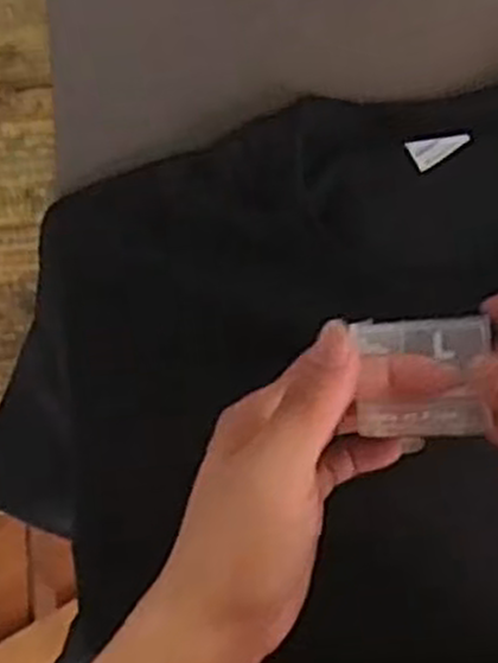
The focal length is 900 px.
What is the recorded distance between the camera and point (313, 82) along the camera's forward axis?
49.4 cm

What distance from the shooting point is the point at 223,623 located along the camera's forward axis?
0.310 m

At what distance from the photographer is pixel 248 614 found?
12.24 inches

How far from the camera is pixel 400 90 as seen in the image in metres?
0.495

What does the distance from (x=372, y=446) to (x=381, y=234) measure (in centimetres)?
11.1

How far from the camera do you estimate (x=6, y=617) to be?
81.5cm

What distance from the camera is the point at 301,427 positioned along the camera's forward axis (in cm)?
31.1

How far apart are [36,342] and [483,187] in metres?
0.298

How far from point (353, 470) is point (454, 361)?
0.262 ft

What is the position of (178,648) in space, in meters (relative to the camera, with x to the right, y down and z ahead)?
(-0.025, 0.111, 0.310)

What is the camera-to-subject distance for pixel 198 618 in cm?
31.2

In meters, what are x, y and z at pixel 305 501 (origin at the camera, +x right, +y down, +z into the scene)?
(0.019, 0.058, 0.309)

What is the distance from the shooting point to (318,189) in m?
0.456

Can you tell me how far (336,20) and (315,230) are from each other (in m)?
0.122

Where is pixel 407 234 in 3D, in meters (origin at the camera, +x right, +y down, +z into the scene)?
(0.078, -0.048, 0.456)

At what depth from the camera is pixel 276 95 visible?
0.493 metres

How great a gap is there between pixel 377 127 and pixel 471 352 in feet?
0.469
